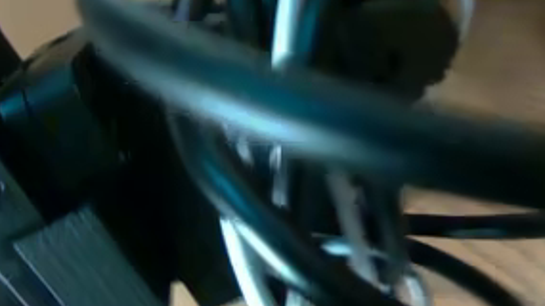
How far away from the viewer does the spot at (335, 96) sit in cm?
7cm
How far away from the viewer does the spot at (205, 108) sit in cm?
7cm
How far away from the viewer does the spot at (83, 220) sit in cm?
12cm
How far away from the viewer does the spot at (159, 31) sit in cm?
8cm
How far away from the viewer does the spot at (178, 73) sit in cm?
7cm
How far away from the viewer does the spot at (360, 240) sit in cm?
12cm
